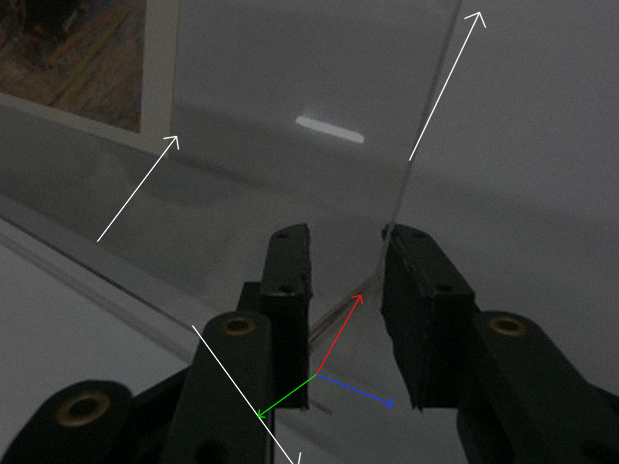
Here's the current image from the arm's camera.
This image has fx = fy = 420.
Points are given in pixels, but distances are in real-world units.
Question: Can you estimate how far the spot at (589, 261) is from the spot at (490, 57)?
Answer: 14.4cm.

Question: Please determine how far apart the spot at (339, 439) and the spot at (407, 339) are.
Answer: 7.1cm.

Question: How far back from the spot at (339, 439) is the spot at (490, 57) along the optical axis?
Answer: 11.1cm.

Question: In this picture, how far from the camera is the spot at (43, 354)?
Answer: 17.0cm.

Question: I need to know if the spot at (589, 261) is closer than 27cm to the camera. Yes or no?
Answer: Yes.

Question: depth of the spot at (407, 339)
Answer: 8.5cm.

